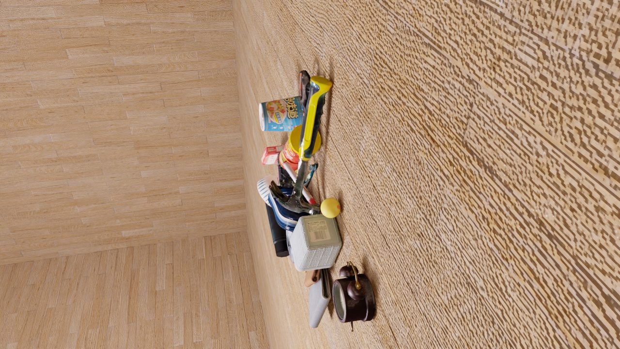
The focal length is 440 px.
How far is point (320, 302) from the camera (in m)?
1.07
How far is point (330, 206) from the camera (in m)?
0.87
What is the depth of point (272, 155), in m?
1.43
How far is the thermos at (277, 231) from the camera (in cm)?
159.0
